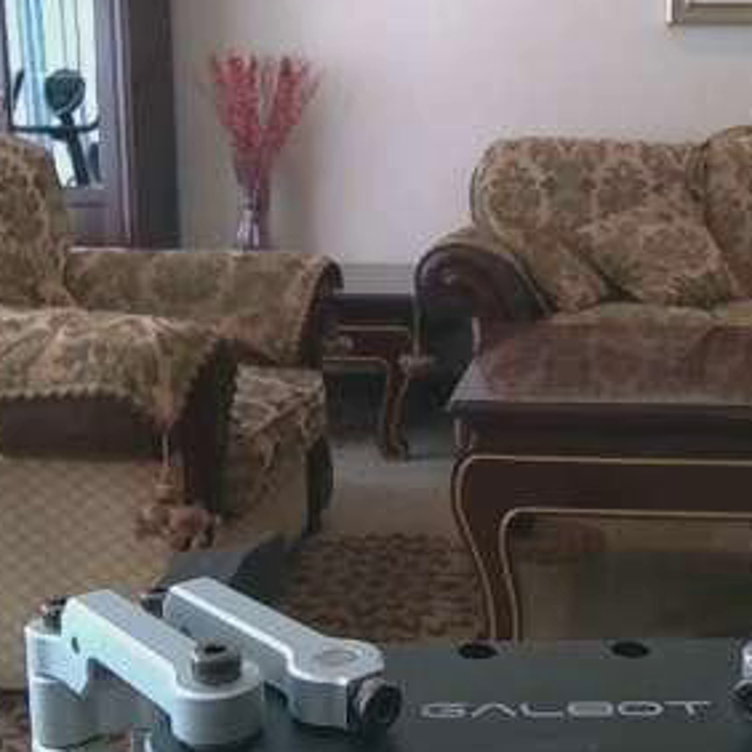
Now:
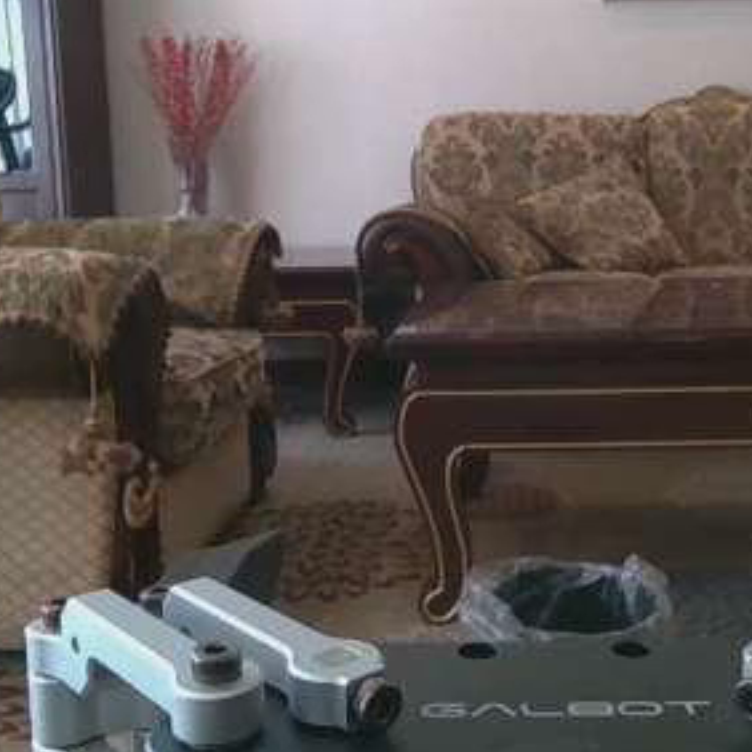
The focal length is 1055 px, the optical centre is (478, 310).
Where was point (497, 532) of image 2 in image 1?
[545, 575]
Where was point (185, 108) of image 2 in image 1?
[249, 124]
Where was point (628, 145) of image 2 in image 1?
[687, 174]
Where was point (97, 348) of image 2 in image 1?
[169, 418]
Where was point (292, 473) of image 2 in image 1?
[346, 502]
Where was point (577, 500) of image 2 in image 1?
[626, 543]
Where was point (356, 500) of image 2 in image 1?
[408, 534]
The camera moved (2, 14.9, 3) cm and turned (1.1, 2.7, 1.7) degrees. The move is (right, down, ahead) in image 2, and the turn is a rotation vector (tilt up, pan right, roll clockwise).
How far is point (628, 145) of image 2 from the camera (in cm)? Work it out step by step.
In image 1: (687, 174)
Lens distortion: small
With the camera's turn undone = (687, 174) rotated by (-1.1, -2.7, -1.7) degrees = (632, 190)
Disparity in y = 190 - 145 = 45 px
Pixels from centre = 190 - 310 = -120 px
Depth = (focal length × move down - pixels from centre × move ahead) / disparity = (1055 × 14.9 - (-120) × 3) / 45 = (15719.5 - (-360)) / 45 = 16079.5 / 45 = 357.3 cm
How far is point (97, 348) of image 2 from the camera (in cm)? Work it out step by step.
In image 1: (169, 418)
Lens distortion: small
With the camera's turn undone = (169, 418) rotated by (-1.1, -2.7, -1.7) degrees = (117, 450)
Disparity in y = 450 - 348 = 102 px
Pixels from centre = 450 - 310 = 140 px
Depth = (focal length × move down - pixels from centre × move ahead) / disparity = (1055 × 14.9 - 140 × 3) / 102 = (15719.5 - 420) / 102 = 15299.5 / 102 = 150.0 cm
